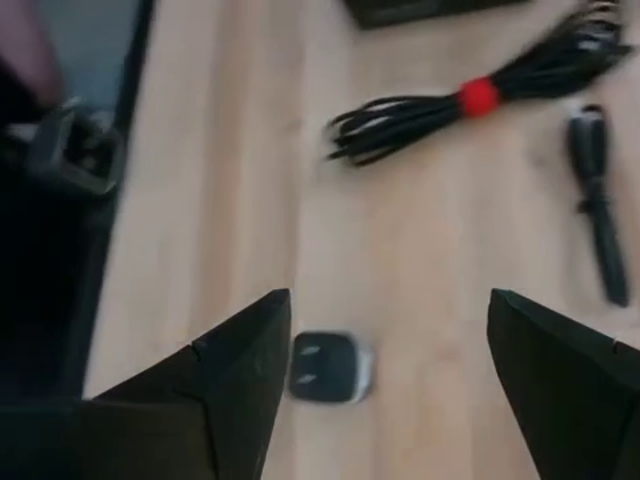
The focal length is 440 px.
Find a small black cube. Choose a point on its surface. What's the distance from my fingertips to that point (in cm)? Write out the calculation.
Where the fingertips would meet: pixel (398, 311), depth ≈ 10.9 cm
Small black cube: pixel (330, 359), depth ≈ 20.0 cm
Forward = object depth - fingertip depth = 20.0 - 10.9 = 9.1 cm
Right of the fingertips ≈ -2.3 cm
Down from the fingertips ≈ 3.8 cm
Straight-line distance = sqrt(forward^2 + right^2 + down^2) = sqrt(9.1^2 + (-2.3)^2 + 3.8^2) = 10.1 cm
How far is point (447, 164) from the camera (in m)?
0.263
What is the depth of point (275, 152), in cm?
29.6
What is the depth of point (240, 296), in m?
0.264
